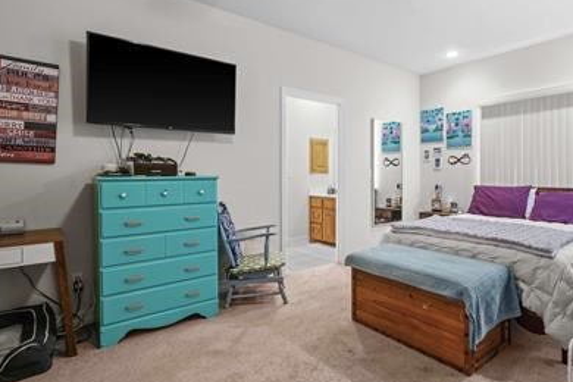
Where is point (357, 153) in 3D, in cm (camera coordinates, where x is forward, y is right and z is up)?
(456, 100, 51)

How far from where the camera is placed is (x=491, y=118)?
13.9ft

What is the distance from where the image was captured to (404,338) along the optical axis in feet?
7.56

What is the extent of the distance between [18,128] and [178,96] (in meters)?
1.06

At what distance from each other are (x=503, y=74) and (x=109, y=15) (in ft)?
14.2

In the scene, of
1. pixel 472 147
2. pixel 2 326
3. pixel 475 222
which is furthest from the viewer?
pixel 472 147

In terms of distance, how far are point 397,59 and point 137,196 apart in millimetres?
3709

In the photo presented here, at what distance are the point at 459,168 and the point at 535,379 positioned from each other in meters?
3.33

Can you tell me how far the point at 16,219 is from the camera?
2.69 m

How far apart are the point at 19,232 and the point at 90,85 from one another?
108 cm

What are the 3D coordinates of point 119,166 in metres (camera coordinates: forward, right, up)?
(2.87, -1.20, 0.19)

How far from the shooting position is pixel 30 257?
2373 mm

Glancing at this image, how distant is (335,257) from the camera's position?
467 cm

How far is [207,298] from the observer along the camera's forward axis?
2985 mm

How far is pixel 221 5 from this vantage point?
332 centimetres

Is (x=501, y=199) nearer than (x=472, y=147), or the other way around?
(x=501, y=199)

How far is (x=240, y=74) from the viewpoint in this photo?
140 inches

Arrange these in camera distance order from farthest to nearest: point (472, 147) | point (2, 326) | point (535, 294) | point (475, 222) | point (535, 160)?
point (472, 147)
point (535, 160)
point (475, 222)
point (2, 326)
point (535, 294)

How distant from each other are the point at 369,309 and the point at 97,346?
1.88 m

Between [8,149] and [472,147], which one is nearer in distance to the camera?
[8,149]

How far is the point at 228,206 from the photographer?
3559mm

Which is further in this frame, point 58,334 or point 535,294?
point 58,334

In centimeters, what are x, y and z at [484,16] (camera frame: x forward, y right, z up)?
(314, 198, 174)
